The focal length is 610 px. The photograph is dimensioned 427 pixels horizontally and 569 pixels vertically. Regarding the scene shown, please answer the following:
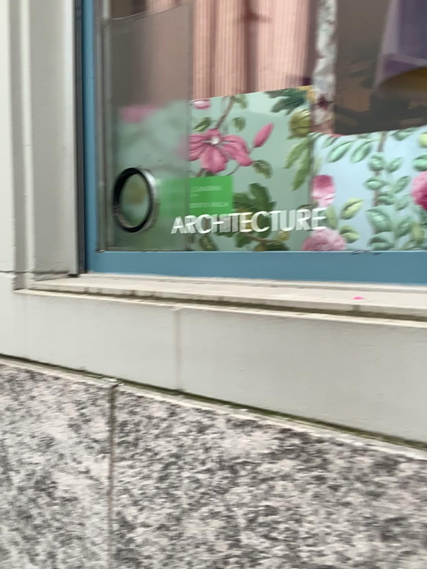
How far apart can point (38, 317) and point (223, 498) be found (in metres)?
0.53

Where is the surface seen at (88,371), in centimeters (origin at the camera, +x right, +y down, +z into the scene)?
(-22, 16, 109)

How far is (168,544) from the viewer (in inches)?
37.2

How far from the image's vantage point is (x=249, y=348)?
86 centimetres

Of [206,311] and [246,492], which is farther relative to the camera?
[206,311]

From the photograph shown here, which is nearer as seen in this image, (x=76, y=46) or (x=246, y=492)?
(x=246, y=492)

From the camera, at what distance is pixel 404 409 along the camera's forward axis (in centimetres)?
71

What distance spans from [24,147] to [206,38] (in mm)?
539

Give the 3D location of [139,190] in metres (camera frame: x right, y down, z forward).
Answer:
(-0.16, -0.20, 1.34)

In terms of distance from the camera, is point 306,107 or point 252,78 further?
point 252,78

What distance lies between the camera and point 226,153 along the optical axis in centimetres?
129

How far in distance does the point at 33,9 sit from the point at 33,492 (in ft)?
3.18

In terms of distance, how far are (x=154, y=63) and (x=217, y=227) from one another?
1.83 feet

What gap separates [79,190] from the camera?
4.40 feet

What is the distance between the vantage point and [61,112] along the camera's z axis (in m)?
1.32

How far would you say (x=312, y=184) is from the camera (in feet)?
3.47

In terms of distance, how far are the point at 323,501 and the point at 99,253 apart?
76 centimetres

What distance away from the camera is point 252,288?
0.92 meters

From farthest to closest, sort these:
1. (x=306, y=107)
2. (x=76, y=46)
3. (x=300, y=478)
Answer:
(x=76, y=46) > (x=306, y=107) > (x=300, y=478)

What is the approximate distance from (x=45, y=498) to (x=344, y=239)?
0.73 m

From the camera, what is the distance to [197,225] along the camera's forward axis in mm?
1232

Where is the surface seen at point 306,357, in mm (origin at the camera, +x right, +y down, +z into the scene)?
(121, 95, 794)

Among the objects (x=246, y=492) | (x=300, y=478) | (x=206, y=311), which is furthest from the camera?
(x=206, y=311)
